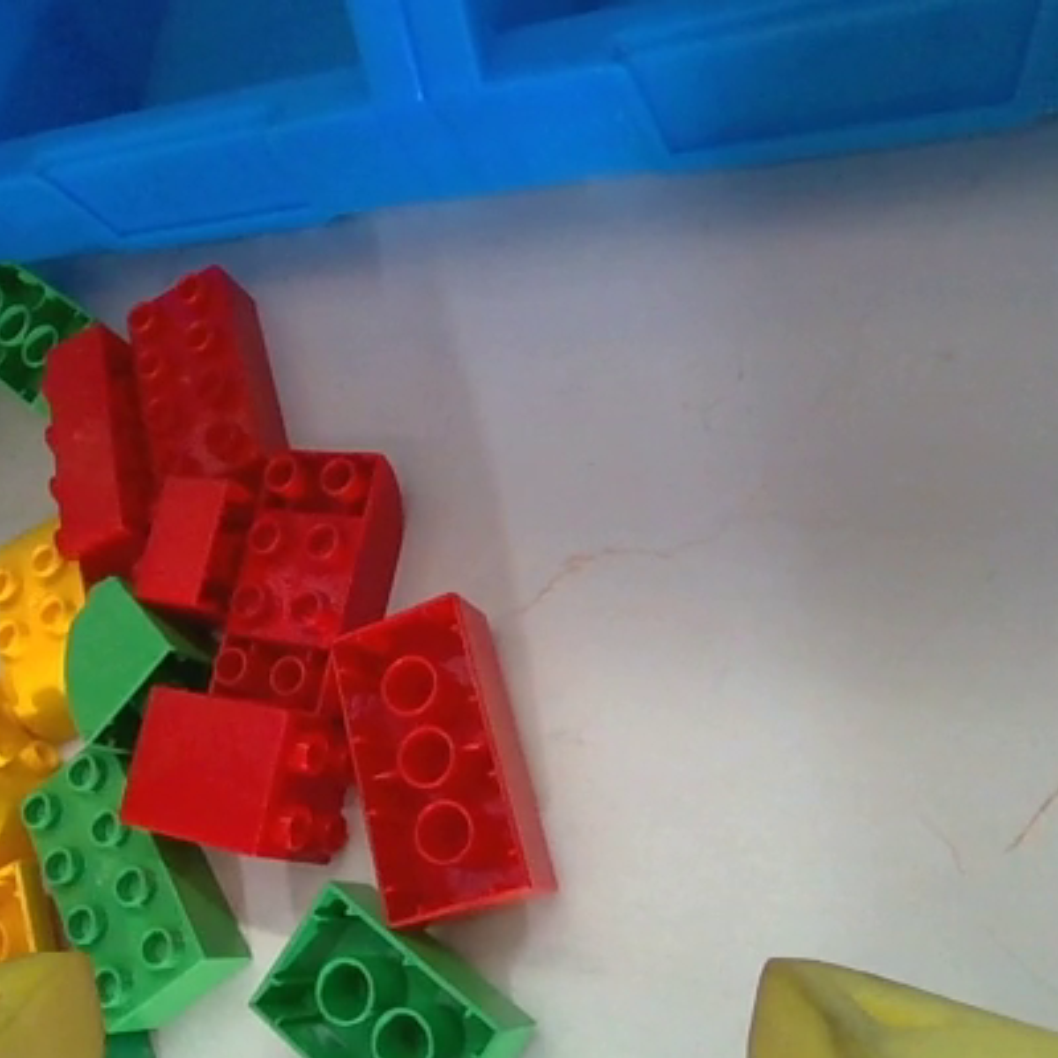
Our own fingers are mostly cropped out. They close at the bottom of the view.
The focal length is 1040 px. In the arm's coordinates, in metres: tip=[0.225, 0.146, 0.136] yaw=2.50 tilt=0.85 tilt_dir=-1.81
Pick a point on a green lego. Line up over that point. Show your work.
Green lego: pixel (379, 1006)
Where the gripper would land: (685, 978)
Offset right in the picture ~ -0.057 m
Offset up in the picture ~ -0.006 m
Picture right, in the arm's axes = (cos(yaw), sin(yaw)) = (cos(2.50), sin(2.50)) = (-0.801, 0.598)
Picture up, in the arm's axes = (-sin(yaw), cos(yaw)) = (-0.598, -0.801)
Move = offset right * picture right + offset up * picture up = -0.057 * (-0.801, 0.598) + (-0.006) * (-0.598, -0.801) = (0.049, -0.029) m
New position = tip + move = (0.225, 0.146) + (0.049, -0.029) = (0.274, 0.117) m
Distance to move = sqrt(0.049**2 + (-0.029)**2) = 0.057 m
Lined up already (within 0.02 m)? 0.057 >= 0.02, so no
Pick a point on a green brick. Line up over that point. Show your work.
Green brick: pixel (138, 897)
Where the gripper would land: (685, 978)
Offset right in the picture ~ -0.116 m
Offset up in the picture ~ 0.015 m
Picture right, in the arm's axes = (cos(yaw), sin(yaw)) = (cos(2.50), sin(2.50)) = (-0.801, 0.598)
Picture up, in the arm's axes = (-sin(yaw), cos(yaw)) = (-0.598, -0.801)
Move = offset right * picture right + offset up * picture up = -0.116 * (-0.801, 0.598) + 0.015 * (-0.598, -0.801) = (0.084, -0.081) m
New position = tip + move = (0.225, 0.146) + (0.084, -0.081) = (0.309, 0.065) m
Distance to move = sqrt(0.084**2 + (-0.081)**2) = 0.117 m
Lined up already (within 0.02 m)? 0.117 >= 0.02, so no
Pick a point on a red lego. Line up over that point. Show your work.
Red lego: pixel (427, 707)
Where the gripper would land: (685, 978)
Offset right in the picture ~ -0.045 m
Offset up in the picture ~ 0.054 m
Picture right, in the arm's axes = (cos(yaw), sin(yaw)) = (cos(2.50), sin(2.50)) = (-0.801, 0.598)
Picture up, in the arm's axes = (-sin(yaw), cos(yaw)) = (-0.598, -0.801)
Move = offset right * picture right + offset up * picture up = -0.045 * (-0.801, 0.598) + 0.054 * (-0.598, -0.801) = (0.004, -0.070) m
New position = tip + move = (0.225, 0.146) + (0.004, -0.070) = (0.229, 0.076) m
Distance to move = sqrt(0.004**2 + (-0.070)**2) = 0.070 m
Lined up already (within 0.02 m)? 0.070 >= 0.02, so no
